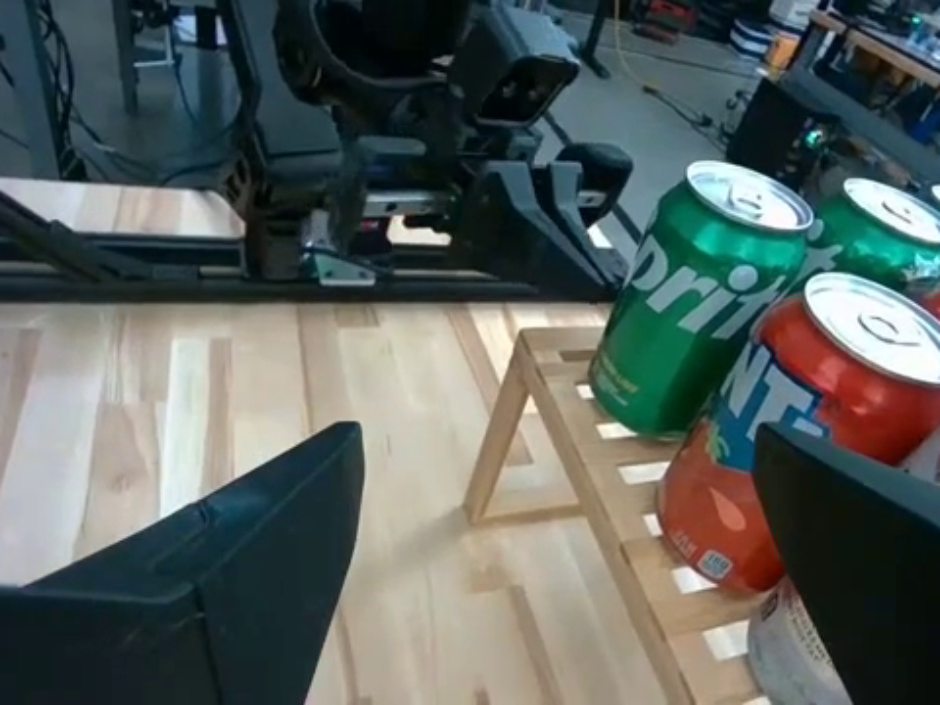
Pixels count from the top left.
To face the green soda can @ (882, 241) head-on, the hand should translate 6.0 inches to the right and 0.0 inches up.
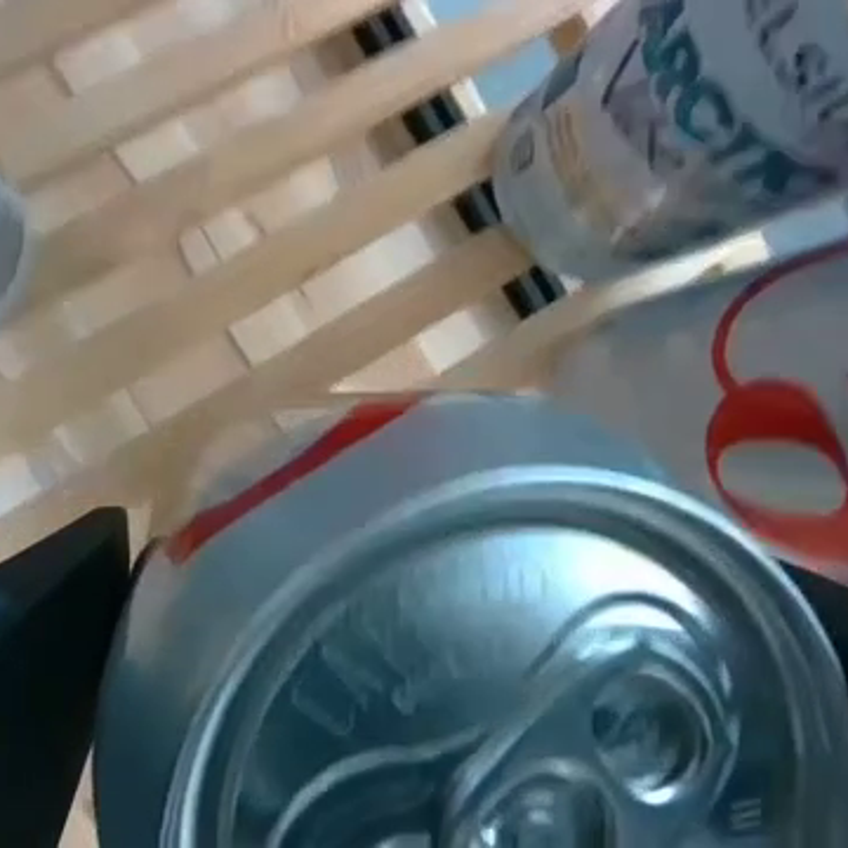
To face the slim can @ (842, 387) head-on, the hand should translate 2.5 inches to the right and 0.9 inches up.
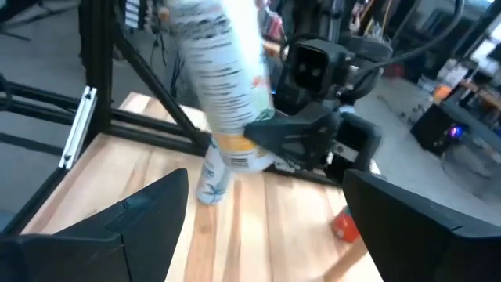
To face the can @ (214, 23) head-on, the hand should translate 1.2 inches to the left and 2.6 inches up.
